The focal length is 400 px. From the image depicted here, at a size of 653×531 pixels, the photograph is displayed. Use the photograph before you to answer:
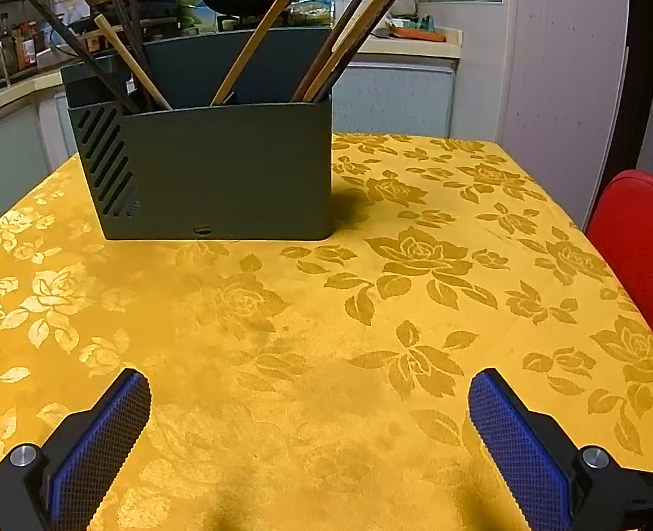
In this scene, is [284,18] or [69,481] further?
[284,18]

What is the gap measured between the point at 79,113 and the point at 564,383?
39.2cm

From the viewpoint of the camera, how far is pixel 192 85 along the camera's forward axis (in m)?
0.281

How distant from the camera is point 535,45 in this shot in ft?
2.000

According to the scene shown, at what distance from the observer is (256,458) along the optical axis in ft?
0.563

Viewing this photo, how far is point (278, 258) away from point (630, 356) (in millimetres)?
278

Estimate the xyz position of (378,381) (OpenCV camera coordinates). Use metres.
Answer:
(0.029, 0.064, 0.211)

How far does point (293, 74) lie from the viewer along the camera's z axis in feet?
0.914

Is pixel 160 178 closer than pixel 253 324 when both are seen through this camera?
No

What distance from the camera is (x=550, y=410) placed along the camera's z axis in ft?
0.618

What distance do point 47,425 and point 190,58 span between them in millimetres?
278

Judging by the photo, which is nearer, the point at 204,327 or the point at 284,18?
the point at 204,327

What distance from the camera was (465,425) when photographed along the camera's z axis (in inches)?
7.31

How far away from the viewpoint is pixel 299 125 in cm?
26.2

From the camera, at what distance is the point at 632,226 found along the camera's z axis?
1.875 feet

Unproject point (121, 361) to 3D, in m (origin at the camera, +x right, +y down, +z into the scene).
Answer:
(-0.126, 0.059, 0.215)

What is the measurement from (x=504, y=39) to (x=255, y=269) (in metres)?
0.685

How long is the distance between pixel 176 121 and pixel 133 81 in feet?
0.182

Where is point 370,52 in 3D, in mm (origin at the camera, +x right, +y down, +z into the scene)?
(112, -518, 865)

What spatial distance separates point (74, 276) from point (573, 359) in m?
0.378

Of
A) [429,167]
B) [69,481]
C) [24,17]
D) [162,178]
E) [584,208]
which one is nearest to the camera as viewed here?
[69,481]

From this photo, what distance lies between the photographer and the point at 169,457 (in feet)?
0.549

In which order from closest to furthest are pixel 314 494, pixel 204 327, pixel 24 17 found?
pixel 314 494 → pixel 204 327 → pixel 24 17
